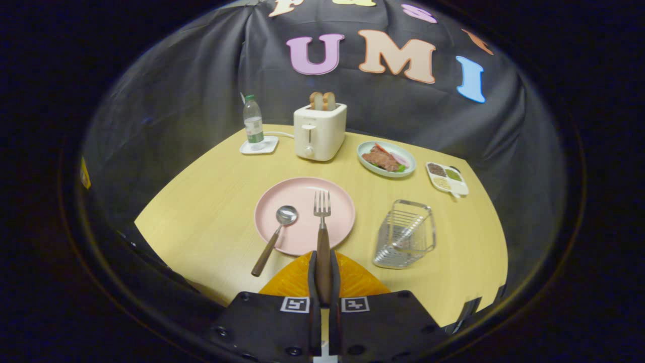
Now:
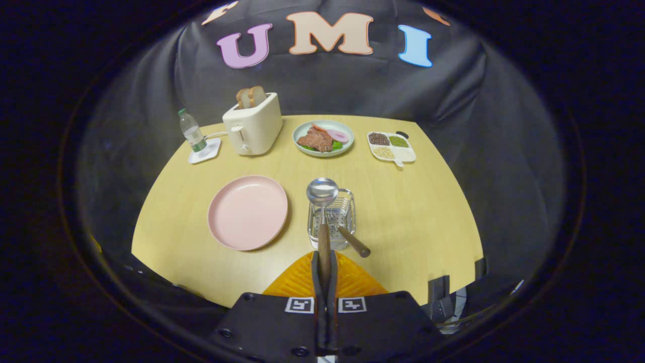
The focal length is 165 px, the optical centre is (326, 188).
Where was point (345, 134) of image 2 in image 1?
[406, 159]
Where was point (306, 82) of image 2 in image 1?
[371, 103]
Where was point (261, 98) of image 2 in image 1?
[332, 105]
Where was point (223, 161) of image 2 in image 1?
[278, 159]
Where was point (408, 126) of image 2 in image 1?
[459, 163]
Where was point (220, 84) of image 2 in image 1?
[285, 87]
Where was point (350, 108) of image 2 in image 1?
[408, 136]
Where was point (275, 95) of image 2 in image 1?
[345, 106]
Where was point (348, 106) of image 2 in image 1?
[407, 133]
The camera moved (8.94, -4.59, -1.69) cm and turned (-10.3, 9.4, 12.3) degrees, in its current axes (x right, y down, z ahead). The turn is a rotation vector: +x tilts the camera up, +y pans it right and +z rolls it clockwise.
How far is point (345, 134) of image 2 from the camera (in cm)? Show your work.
Same point in image 1: (406, 159)
Lens distortion: too large to triangulate
Depth ≈ 55.0 cm
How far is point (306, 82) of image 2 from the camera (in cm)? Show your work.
Same point in image 1: (371, 103)
Lens distortion: too large to triangulate
Depth ≈ 60.7 cm
